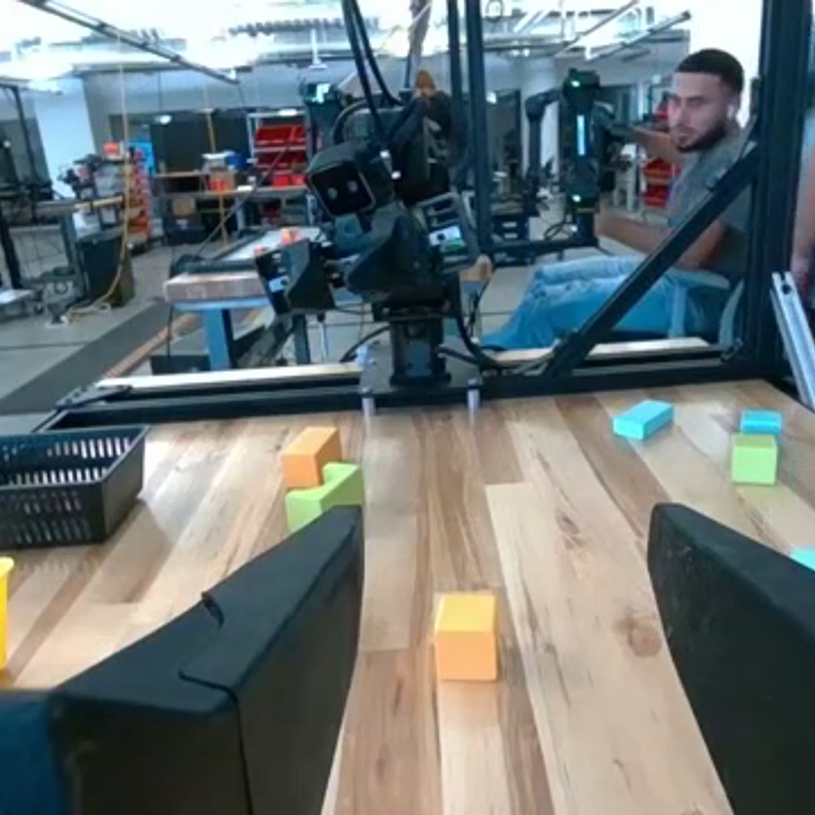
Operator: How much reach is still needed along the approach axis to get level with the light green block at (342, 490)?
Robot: 381 millimetres
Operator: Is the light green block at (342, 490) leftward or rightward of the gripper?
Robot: left
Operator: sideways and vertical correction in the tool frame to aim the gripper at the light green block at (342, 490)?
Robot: left: 89 millimetres, down: 176 millimetres
